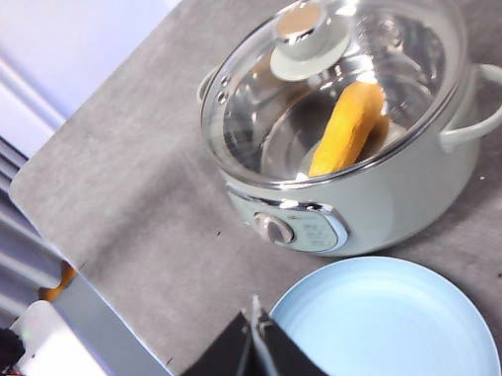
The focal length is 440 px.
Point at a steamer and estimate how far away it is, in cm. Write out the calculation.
Location: (374, 211)
Edge pixels: (237, 209), (466, 29)
Size in pixels = √((466 − 237)² + (209 − 29)²) = 291 px
Physical size ≈ 23.5 cm
Depth = focal length × physical size / size in pixels = 440 × 23.5 / 291 = 35.5 cm
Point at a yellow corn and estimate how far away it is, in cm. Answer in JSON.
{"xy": [349, 127], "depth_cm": 42.0}
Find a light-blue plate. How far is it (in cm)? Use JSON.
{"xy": [390, 336], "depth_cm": 38.6}
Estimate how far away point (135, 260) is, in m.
0.577
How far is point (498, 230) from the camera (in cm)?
39.8
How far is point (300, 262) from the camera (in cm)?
46.9
